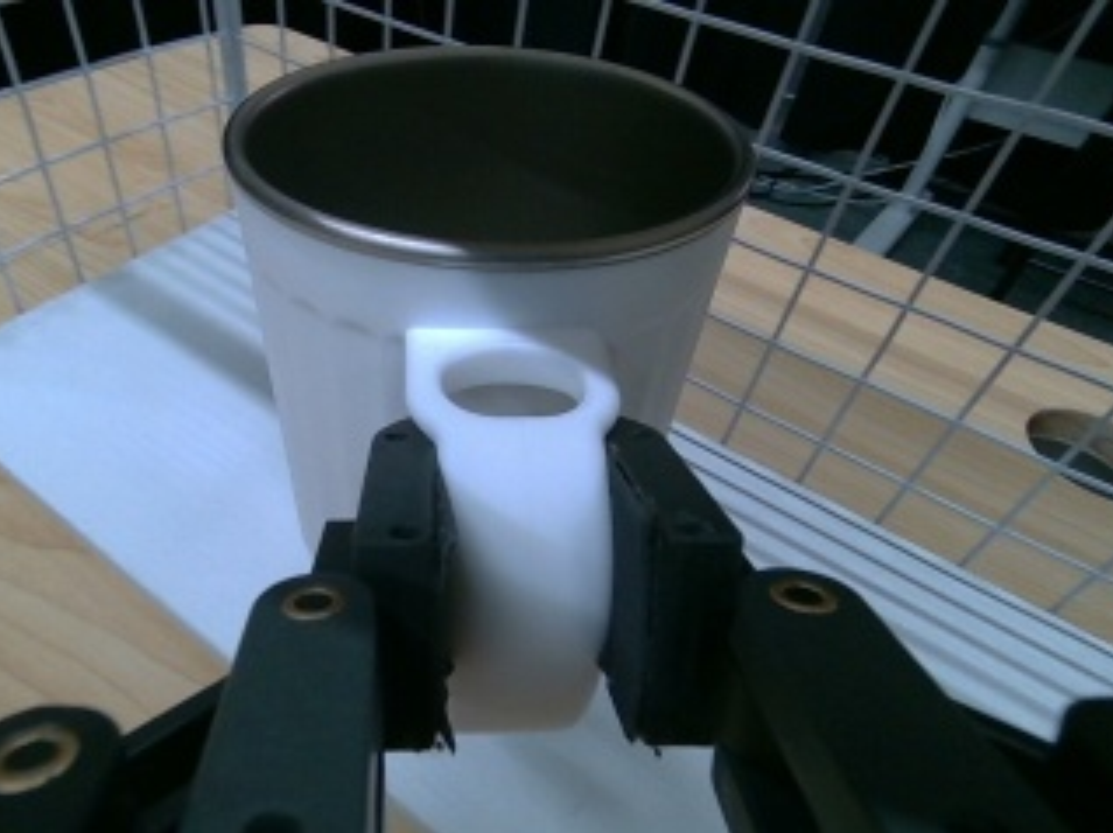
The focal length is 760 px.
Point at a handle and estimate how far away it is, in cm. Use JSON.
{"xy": [512, 393], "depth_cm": 9.7}
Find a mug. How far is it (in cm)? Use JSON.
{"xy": [491, 190], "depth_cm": 18.2}
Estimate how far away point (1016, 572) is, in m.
0.247
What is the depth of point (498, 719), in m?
0.088
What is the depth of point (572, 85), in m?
0.164
